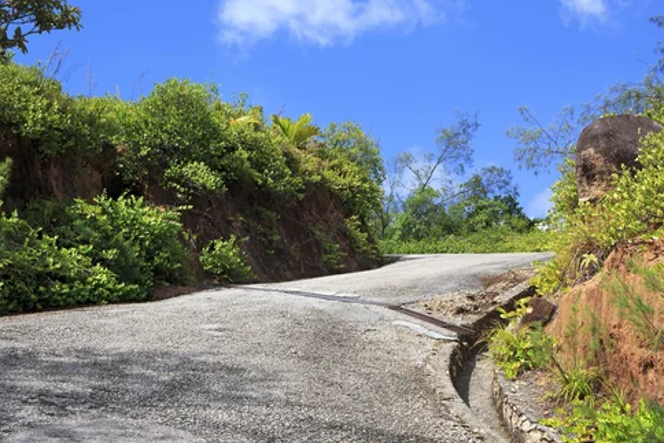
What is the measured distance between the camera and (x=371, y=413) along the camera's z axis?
5.99 m

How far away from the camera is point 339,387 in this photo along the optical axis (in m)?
6.64

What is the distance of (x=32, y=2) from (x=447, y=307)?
37.6ft

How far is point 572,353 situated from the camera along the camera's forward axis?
635cm

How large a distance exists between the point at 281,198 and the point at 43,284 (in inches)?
353

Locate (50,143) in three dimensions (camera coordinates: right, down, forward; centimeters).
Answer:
(-467, -130, 1237)

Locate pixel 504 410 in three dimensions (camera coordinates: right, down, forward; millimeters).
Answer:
(1481, 1629, 6456)

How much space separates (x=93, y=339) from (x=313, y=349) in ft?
7.44

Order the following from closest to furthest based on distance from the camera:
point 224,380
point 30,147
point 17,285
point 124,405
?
point 124,405, point 224,380, point 17,285, point 30,147

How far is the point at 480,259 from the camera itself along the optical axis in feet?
58.7

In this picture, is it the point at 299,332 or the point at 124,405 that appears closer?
the point at 124,405

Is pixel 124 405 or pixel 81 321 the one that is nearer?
pixel 124 405

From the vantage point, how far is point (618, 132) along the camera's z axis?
8802mm

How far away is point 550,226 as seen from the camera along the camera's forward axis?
11.4 metres

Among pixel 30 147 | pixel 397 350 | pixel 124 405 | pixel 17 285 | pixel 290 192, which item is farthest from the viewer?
pixel 290 192

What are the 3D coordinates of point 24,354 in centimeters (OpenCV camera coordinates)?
(-281, 121, 679)

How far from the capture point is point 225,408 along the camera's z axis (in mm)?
5530

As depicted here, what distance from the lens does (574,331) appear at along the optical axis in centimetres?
609

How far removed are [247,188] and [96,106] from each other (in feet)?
14.0

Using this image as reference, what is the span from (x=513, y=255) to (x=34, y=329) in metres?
13.2

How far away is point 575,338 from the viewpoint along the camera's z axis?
6353mm

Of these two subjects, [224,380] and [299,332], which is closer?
[224,380]

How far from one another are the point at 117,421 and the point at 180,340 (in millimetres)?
2825
